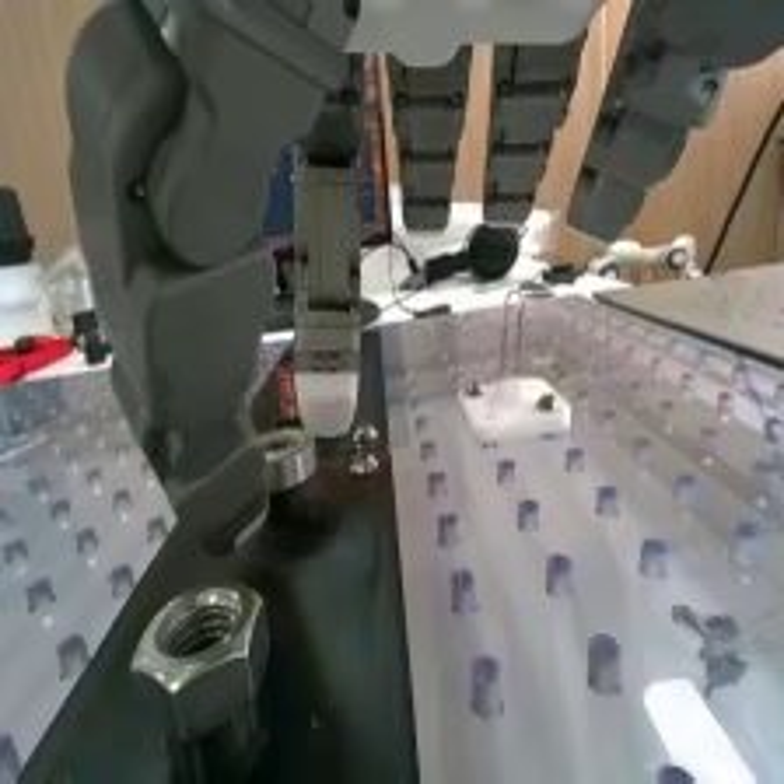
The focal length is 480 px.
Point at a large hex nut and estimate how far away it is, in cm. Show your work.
Location: (204, 656)
Edge pixels: (173, 604), (248, 705)
Size in the image = sqrt((248 - 173)^2 + (705 - 604)^2) = 126 px
Physical size ≈ 1.9 cm
Depth = focal length * physical size / size in the image = 480 * 1.9 / 126 = 7.2 cm
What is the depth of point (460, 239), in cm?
107.1
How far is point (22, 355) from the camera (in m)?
0.838
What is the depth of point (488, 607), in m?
0.112
